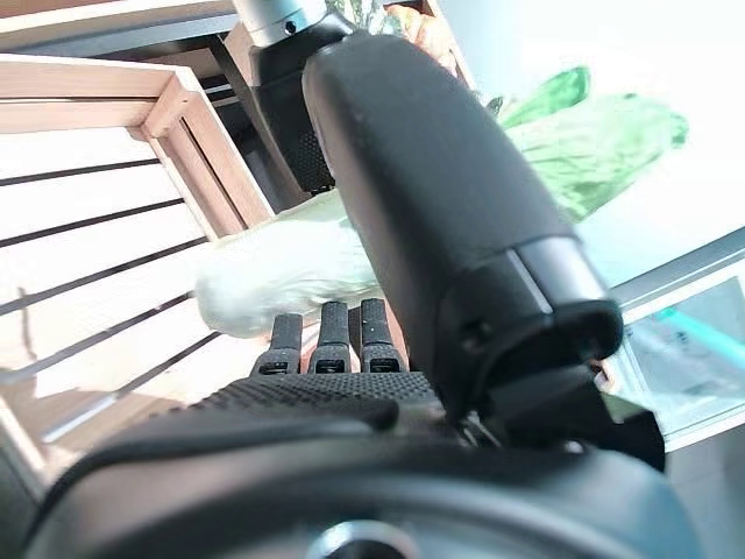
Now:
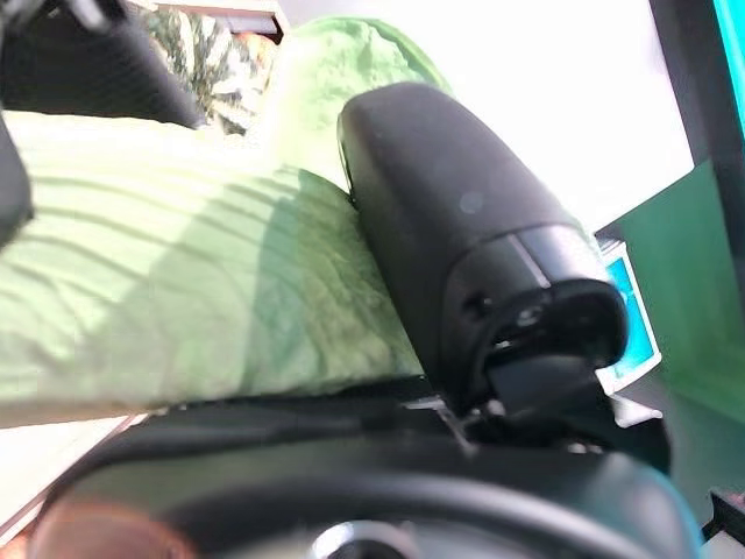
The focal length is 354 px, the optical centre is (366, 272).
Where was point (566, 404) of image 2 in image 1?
on the gripper
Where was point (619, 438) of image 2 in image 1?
on the gripper
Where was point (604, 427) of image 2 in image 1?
on the gripper
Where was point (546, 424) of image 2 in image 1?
on the gripper
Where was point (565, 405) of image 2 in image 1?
on the gripper
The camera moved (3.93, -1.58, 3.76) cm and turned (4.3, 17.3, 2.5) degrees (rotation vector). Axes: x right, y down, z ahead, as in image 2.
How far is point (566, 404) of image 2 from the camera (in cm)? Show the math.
Match in image 1: it moves with the camera, so can't triangulate
Estimated depth ≈ 5.5 cm
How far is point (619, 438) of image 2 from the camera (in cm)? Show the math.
Match in image 1: it moves with the camera, so can't triangulate
Estimated depth ≈ 5.4 cm
